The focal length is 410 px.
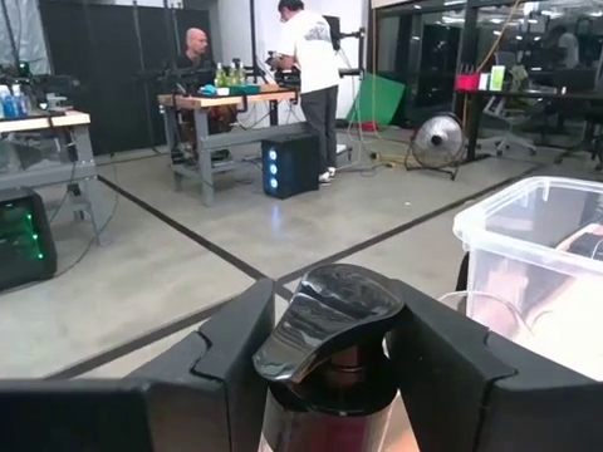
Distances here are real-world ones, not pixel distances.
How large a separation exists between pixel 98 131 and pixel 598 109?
4.963 meters

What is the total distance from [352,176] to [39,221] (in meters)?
2.623

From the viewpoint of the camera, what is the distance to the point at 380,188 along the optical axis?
358.1 cm

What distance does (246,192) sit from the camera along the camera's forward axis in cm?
356.7

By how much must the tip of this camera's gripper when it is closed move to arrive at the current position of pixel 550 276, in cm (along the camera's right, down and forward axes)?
(14.0, 1.0, 13.3)

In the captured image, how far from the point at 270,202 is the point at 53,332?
187.2 cm

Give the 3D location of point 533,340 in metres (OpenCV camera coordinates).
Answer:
(0.152, 0.075, 0.266)

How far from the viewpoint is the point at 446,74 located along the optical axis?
485.4 centimetres

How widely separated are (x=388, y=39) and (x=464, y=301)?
5734 mm

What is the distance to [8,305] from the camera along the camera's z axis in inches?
78.83

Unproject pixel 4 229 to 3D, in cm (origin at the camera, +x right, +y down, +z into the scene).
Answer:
(-156.6, 1.7, 209.7)

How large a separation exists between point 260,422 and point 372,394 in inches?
0.95

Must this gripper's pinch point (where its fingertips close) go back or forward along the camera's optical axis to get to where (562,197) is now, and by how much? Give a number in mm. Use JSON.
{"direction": "forward", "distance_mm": 259}

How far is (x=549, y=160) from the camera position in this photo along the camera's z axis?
4.132 metres

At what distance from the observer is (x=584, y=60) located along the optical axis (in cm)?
369.8

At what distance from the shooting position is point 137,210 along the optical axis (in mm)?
3237

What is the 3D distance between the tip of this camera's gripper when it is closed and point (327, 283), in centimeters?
1.7

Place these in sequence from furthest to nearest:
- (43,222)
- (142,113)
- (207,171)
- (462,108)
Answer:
(142,113) → (462,108) → (207,171) → (43,222)

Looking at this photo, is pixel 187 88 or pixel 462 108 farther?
pixel 462 108

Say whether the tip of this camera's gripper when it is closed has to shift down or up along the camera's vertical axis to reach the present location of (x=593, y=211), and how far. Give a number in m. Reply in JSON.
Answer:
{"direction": "up", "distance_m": 0.033}

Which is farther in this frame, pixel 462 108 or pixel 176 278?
pixel 462 108

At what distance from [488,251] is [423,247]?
7.665 ft

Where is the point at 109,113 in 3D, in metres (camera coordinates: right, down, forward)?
(-2.180, -1.279, 4.578)

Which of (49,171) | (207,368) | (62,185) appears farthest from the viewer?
(62,185)

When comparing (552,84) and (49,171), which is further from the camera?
(552,84)

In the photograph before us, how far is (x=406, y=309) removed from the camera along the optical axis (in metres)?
0.087

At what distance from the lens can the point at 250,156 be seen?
3.692 metres
